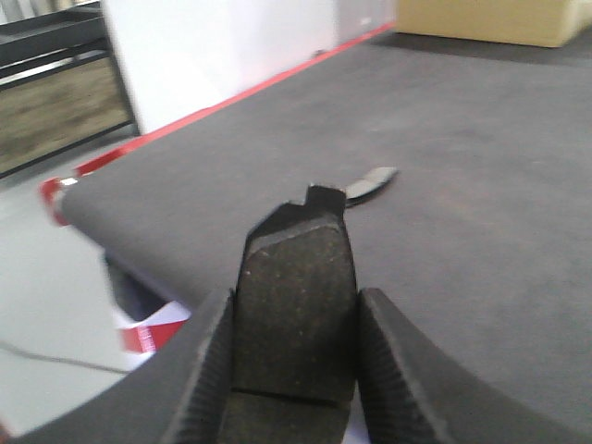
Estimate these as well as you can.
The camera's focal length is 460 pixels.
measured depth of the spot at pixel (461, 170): 68 cm
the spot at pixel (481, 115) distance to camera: 83 cm
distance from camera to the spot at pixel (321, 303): 11 cm
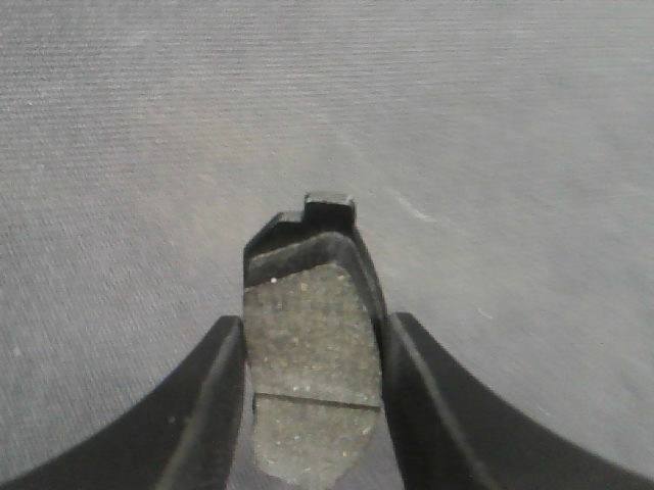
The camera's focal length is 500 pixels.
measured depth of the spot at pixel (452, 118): 23 cm
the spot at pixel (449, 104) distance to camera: 23 cm
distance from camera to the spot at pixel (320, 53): 22 cm
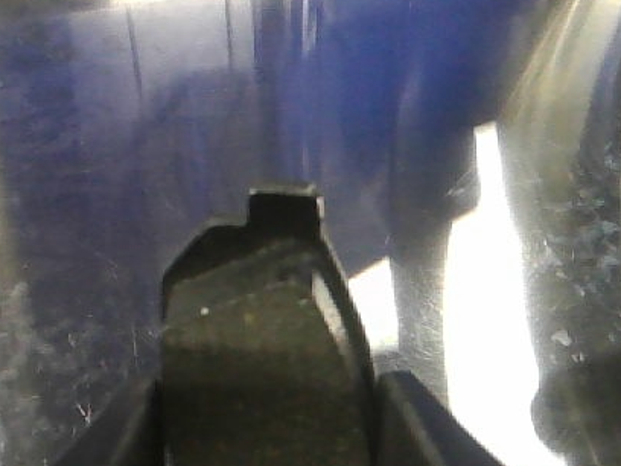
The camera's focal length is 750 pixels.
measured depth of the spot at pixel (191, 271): 11 cm
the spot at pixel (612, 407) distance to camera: 41 cm
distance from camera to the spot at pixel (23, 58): 48 cm
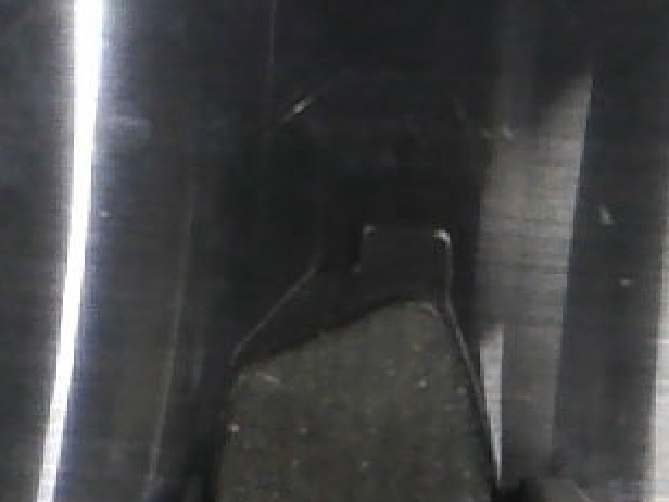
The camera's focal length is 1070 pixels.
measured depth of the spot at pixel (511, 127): 13 cm
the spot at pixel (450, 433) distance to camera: 12 cm
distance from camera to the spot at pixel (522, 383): 13 cm
